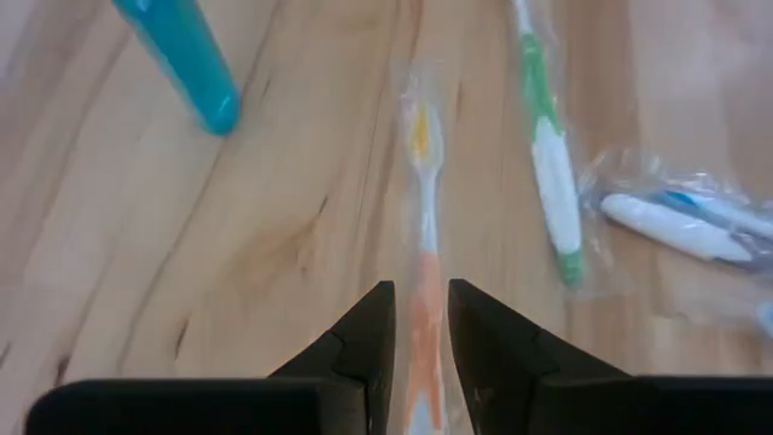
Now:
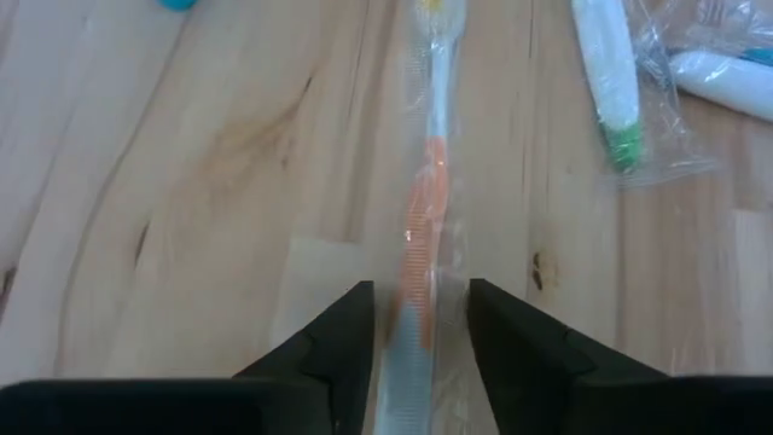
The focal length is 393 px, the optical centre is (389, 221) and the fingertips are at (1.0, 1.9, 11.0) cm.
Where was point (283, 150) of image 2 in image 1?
[303, 259]
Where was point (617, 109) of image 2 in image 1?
[565, 237]
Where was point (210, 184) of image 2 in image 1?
[241, 287]
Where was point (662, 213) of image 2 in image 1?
[598, 322]
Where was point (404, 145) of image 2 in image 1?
[403, 259]
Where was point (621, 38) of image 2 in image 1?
[566, 178]
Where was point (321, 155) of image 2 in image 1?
[335, 265]
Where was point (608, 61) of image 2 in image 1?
[558, 198]
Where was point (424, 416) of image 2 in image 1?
out of view
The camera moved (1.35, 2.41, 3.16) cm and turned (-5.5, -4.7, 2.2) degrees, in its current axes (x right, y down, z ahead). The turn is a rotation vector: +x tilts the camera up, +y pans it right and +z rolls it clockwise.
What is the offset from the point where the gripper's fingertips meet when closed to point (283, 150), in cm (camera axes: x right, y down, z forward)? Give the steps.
Match in image 1: (303, 259)
Lens distortion: small
Without the rotation = (303, 259) rotated by (5.5, 4.7, -2.2) degrees = (337, 223)
Disparity in y = 223 - 150 = 73 px
Pixels from centre = 223 - 221 = 2 px
Depth = (focal length * move down - pixels from centre * move ahead) / disparity = (393 * 2.41 - 2 * 3.16) / 73 = (947.13 - 6.32) / 73 = 940.81 / 73 = 12.9 cm
Right of the camera = (x - centre x) * depth / focal length = (283 - 389) * 12.9 / 393 = -3.5 cm
Down from the camera = (y - centre y) * depth / focal length = (150 - 221) * 12.9 / 393 = -2.3 cm
From the fingertips = (right, down, depth) - fingertips = (-3.5, -2.3, 12.9) - (1.0, 1.9, 11.0) = (-4.5, -4.2, 1.9) cm
Between the fingers? no
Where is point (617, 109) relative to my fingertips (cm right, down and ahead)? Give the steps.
Match in image 1: (565, 237)
Lens distortion: small
Without the rotation = (565, 237) rotated by (5.5, 4.7, -2.2) degrees = (605, 191)
Disparity in y = 191 - 109 = 82 px
Pixels from centre = 191 - 221 = -30 px
Depth = (focal length * move down - pixels from centre * move ahead) / disparity = (393 * 2.41 - (-30) * 3.16) / 82 = (947.13 - (-94.8)) / 82 = 1041.93 / 82 = 12.7 cm
Right of the camera ≈ 7.5 cm
Down from the camera ≈ -3.7 cm
From the fingertips = (right, down, depth) - fingertips = (7.5, -3.7, 12.7) - (1.0, 1.9, 11.0) = (6.5, -5.6, 1.7) cm
Between the fingers? no
